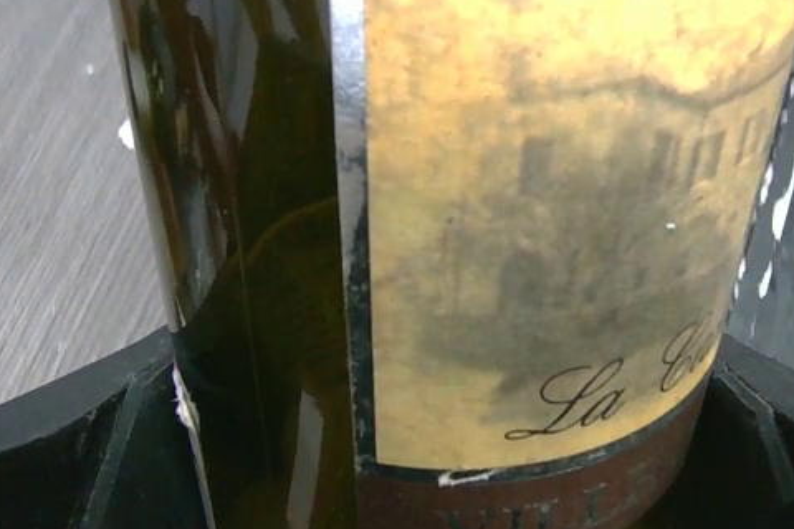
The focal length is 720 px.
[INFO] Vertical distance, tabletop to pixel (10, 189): 0.0 centimeters
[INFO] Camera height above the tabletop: 21.6 centimeters
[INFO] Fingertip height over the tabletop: 6.8 centimeters
